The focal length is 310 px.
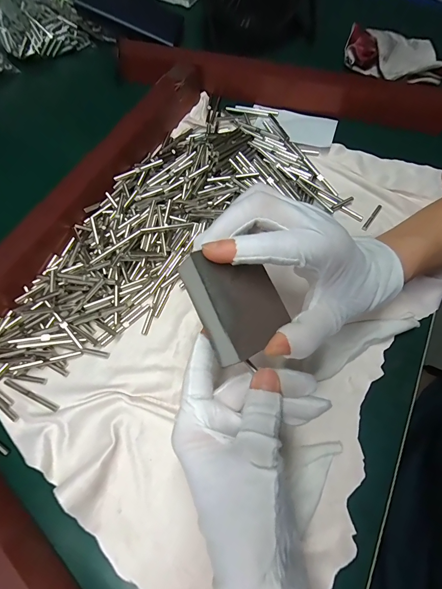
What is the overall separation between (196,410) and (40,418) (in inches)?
6.10

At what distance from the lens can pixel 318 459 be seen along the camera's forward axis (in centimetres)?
23.7

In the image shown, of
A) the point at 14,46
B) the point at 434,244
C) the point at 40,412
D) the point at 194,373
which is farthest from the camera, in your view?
the point at 14,46

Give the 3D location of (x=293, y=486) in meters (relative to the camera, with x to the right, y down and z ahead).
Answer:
(0.054, 0.141, 0.230)

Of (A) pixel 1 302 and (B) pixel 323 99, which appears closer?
(A) pixel 1 302

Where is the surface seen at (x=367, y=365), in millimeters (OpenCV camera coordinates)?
(126, 61, 264)

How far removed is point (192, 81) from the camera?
0.36 meters

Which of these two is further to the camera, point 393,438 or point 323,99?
point 323,99

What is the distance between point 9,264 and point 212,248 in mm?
213

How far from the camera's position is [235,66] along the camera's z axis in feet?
1.19

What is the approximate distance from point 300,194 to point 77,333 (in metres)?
0.26

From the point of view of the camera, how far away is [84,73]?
44.6 centimetres

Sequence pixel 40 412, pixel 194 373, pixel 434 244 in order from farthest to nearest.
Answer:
pixel 40 412 → pixel 434 244 → pixel 194 373

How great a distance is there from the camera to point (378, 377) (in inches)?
10.21

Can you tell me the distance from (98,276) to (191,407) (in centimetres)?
16.5

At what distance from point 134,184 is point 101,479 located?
271 millimetres

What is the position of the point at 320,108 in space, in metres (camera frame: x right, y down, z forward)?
(0.120, -0.225, 0.369)

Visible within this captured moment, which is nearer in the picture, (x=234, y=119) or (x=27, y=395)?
(x=27, y=395)

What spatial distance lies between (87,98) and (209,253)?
0.44m

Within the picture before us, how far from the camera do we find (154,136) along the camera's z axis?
0.35 meters

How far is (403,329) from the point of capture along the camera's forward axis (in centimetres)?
26.1

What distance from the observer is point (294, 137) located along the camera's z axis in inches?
13.71

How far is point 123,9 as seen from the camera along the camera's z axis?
16.29 inches
